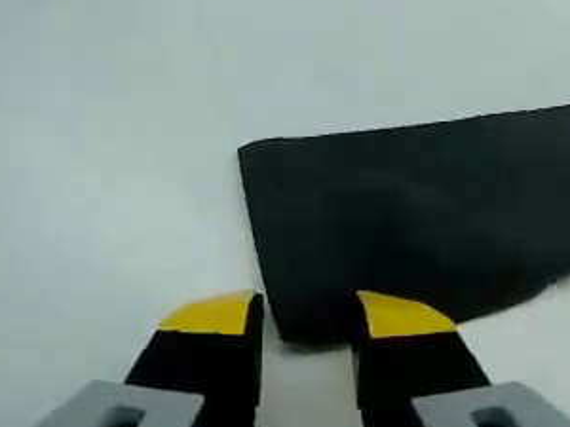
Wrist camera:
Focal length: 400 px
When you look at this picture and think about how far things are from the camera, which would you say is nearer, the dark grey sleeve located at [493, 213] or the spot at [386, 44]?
The dark grey sleeve located at [493, 213] is closer to the camera.

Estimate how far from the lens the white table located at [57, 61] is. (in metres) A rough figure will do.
0.22 m.

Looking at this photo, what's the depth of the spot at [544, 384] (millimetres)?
I'd say 113 mm.

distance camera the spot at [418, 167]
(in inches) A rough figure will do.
Around 6 in.

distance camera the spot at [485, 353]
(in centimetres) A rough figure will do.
Somewhere near 12 cm.

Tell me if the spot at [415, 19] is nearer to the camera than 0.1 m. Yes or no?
No.

